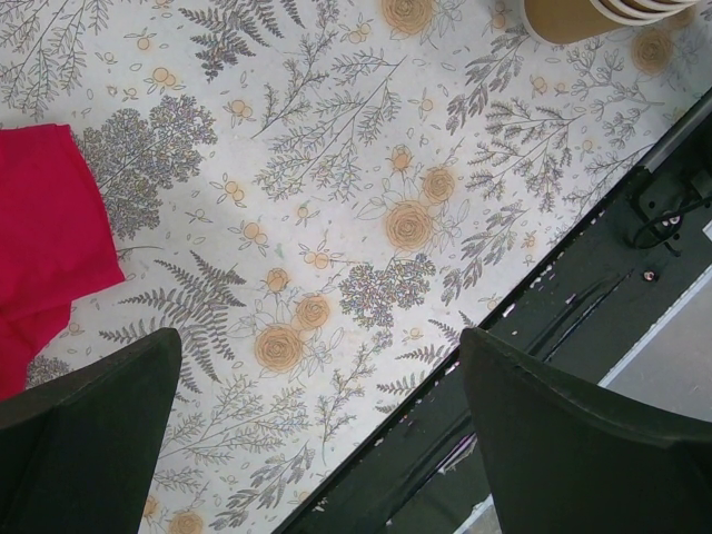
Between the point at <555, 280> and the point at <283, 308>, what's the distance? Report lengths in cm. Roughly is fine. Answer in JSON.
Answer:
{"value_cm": 24}
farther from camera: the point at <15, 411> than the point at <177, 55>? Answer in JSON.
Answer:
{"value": false}
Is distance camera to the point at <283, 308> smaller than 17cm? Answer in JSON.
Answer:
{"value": false}
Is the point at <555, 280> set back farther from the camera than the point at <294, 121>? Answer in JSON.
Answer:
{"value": true}
